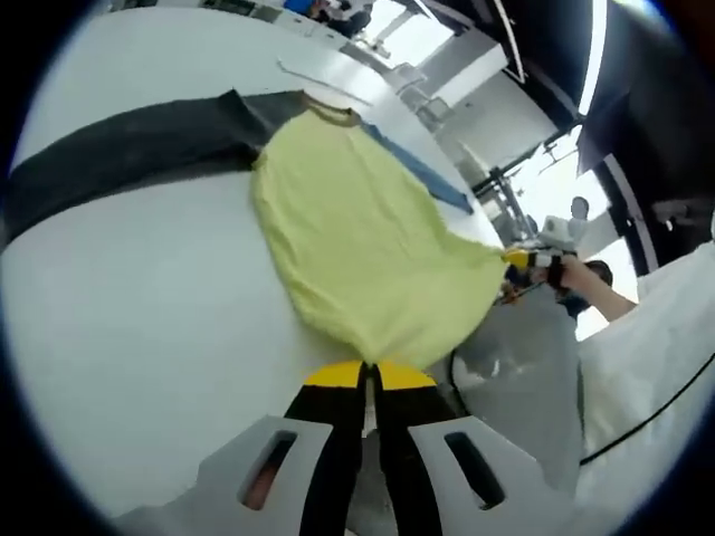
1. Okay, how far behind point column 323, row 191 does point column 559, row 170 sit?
2.610 m
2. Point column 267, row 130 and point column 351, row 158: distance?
0.132 m
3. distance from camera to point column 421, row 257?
0.313 m
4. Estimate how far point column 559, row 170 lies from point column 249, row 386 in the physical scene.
4.647 m
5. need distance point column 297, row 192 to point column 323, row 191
0.035 m
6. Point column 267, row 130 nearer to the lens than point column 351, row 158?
yes
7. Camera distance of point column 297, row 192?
0.216 m
